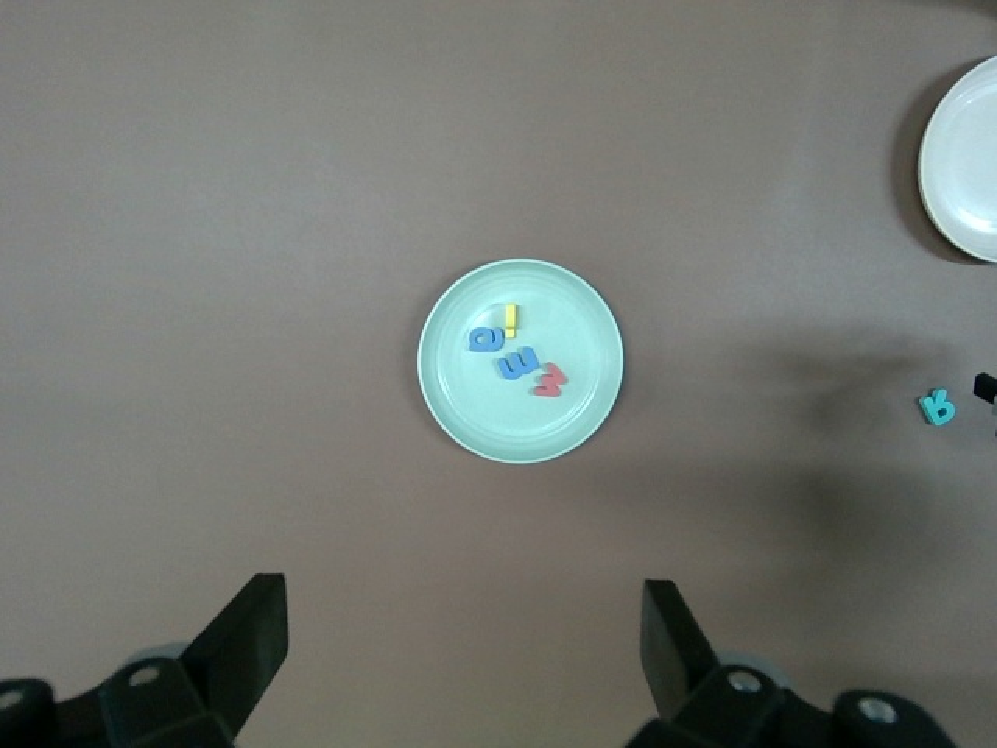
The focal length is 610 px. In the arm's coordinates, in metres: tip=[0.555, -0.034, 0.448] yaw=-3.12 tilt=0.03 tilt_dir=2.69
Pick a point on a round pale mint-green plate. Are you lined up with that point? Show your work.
Round pale mint-green plate: pixel (493, 416)
Where the gripper would land: (481, 397)
Offset right in the image ≈ 0.011 m
Offset up in the image ≈ -0.020 m
Image right, in the arm's axes = (cos(yaw), sin(yaw)) = (cos(-3.12), sin(-3.12)) = (-1.000, -0.022)
Image up, in the arm's axes = (-sin(yaw), cos(yaw)) = (0.022, -1.000)
Move = offset right × image right + offset up × image up = 0.011 × (-1.000, -0.022) + (-0.020) × (0.022, -1.000) = (-0.011, 0.020) m
Goal = tip + move = (0.555, -0.034) + (-0.011, 0.020) = (0.544, -0.014) m
Length of the move = √((-0.011)² + 0.020²) = 0.023 m
Lined up (within 0.02 m)? 0.023 ≥ 0.02, so no
